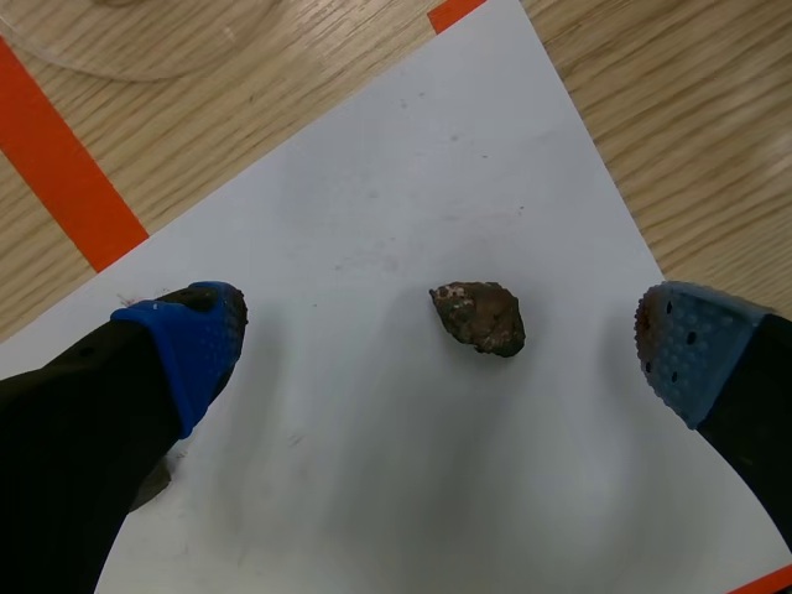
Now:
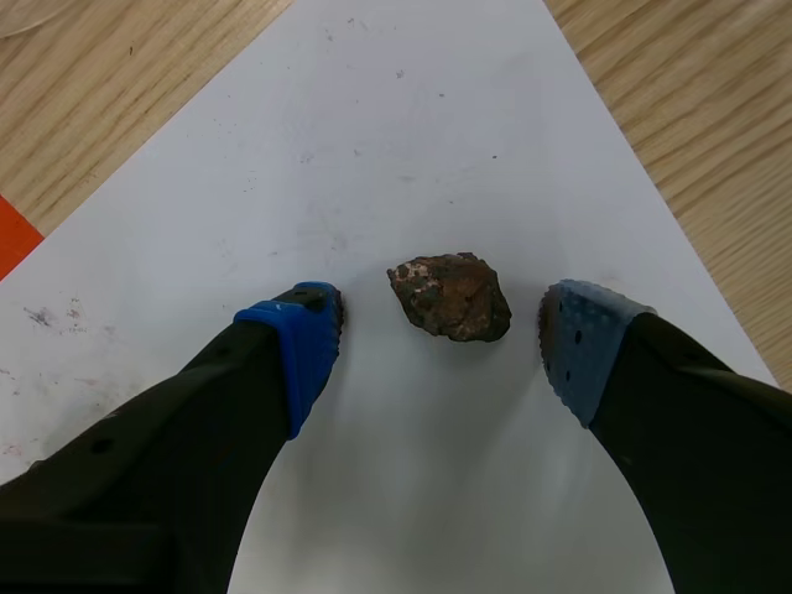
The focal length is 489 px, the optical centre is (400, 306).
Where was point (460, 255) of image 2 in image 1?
[488, 284]
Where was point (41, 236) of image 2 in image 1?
[146, 236]
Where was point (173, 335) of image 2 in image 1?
hidden
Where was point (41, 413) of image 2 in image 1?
hidden
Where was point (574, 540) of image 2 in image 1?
[563, 547]
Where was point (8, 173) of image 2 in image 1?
[133, 182]
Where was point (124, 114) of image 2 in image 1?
[235, 146]
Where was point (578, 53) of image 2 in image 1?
[596, 138]
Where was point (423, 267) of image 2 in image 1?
[461, 289]
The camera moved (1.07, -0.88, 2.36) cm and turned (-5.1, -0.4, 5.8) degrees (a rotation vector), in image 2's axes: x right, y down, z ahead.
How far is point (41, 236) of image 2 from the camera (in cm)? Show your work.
Match in image 1: (146, 236)
Lens distortion: small
With the camera's turn undone = (146, 236) rotated by (5.1, 0.4, -5.8) degrees = (139, 218)
Parallax in x = 139 - 41 = 98 px
Pixels from centre = 139 - 400 = -261 px
Depth = (focal length · move right - pixels from centre · move ahead) / parallax = (489 · 1.07 - (-261) · 2.36) / 98 = (523.23 - (-615.96)) / 98 = 1139.19 / 98 = 11.6 cm
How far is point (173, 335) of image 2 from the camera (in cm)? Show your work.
Match in image 1: hidden, so can't triangulate
Depth by eye ≈ 11.9 cm
